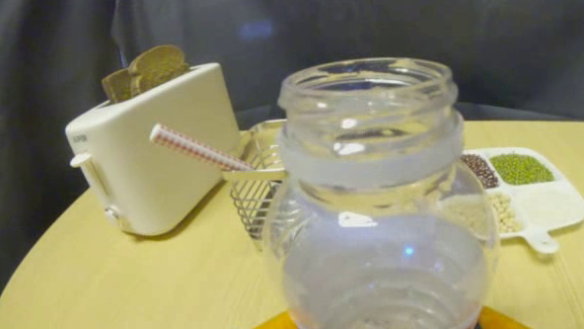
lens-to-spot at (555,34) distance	0.40 meters.
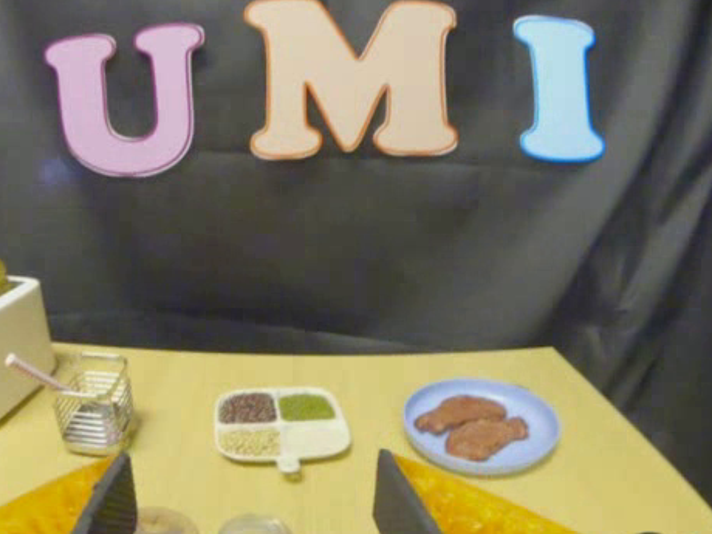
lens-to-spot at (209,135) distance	0.81 meters.
